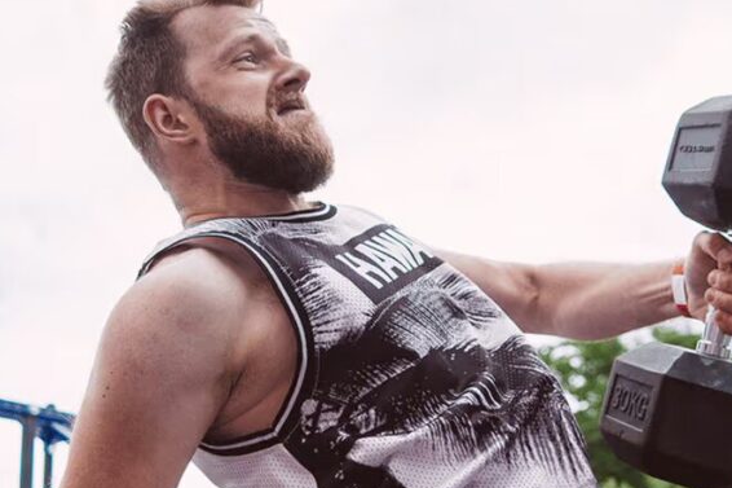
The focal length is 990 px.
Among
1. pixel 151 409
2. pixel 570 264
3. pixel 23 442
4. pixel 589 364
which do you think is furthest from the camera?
pixel 589 364

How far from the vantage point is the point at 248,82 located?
5.41 feet

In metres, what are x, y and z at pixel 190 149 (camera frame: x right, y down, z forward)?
(-0.28, -0.15, 1.65)

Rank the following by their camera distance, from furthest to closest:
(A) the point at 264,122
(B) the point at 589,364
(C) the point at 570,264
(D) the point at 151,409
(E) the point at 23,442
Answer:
(B) the point at 589,364
(E) the point at 23,442
(C) the point at 570,264
(A) the point at 264,122
(D) the point at 151,409

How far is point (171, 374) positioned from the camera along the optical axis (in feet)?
3.91

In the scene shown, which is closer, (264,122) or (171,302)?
(171,302)

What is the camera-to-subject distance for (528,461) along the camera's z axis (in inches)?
51.6

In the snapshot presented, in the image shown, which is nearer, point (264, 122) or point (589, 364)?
point (264, 122)

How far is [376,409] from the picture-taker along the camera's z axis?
1283 mm

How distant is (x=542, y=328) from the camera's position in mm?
2066

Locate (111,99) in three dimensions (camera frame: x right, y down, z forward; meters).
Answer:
(-0.45, -0.26, 1.82)

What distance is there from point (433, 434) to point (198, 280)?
1.19ft

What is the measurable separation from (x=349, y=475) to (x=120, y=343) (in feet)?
1.08

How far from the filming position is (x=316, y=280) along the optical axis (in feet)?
4.45

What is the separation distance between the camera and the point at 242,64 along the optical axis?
168 centimetres

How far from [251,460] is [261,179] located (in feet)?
1.61

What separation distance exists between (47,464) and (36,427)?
221mm

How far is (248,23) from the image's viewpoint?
5.67 feet

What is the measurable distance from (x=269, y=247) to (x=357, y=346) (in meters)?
0.19

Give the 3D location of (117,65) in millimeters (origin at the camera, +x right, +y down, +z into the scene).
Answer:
(-434, -310, 1795)

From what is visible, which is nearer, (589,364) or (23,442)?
(23,442)

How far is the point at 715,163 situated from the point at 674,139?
0.52 feet

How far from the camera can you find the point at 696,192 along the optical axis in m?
1.53
